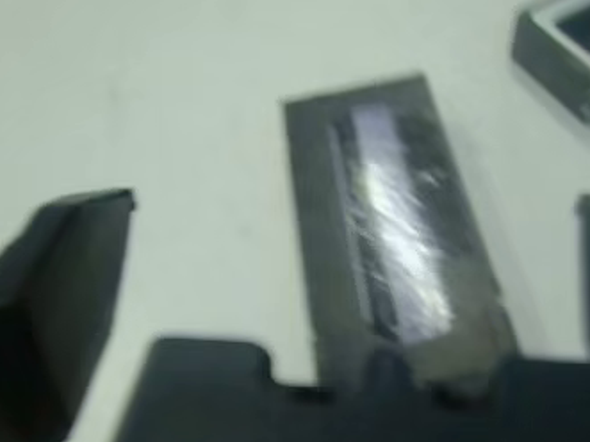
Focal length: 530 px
Depth of the spot at pixel <8, 0> minus depth of the spot at pixel <557, 195>? [m] Leave out the unit.
0.147
Guess how far the spot at pixel <77, 107> is from the lens. [m] Leave out the unit.
0.256
What's the range from the camera to the spot at pixel <555, 270>? [m] Leave out the unit.
0.160
distance camera the spot at pixel <348, 31>
[m] Leave out the unit.
0.247
